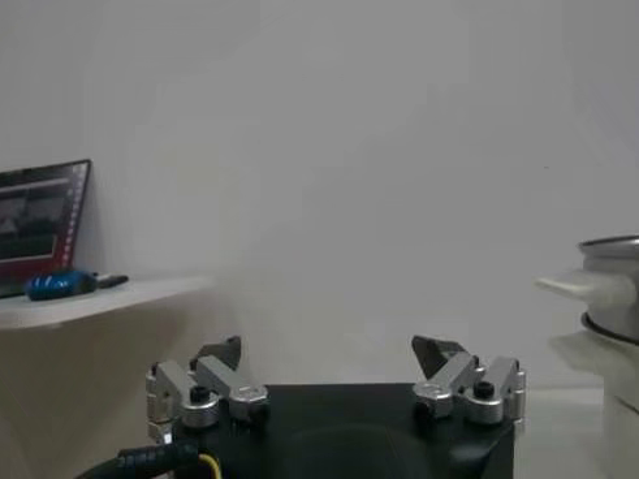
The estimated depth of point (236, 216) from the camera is 73.8cm.
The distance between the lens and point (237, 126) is 73.5cm.
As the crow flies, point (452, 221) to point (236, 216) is 35.7cm.
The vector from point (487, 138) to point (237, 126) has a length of 40.6cm.
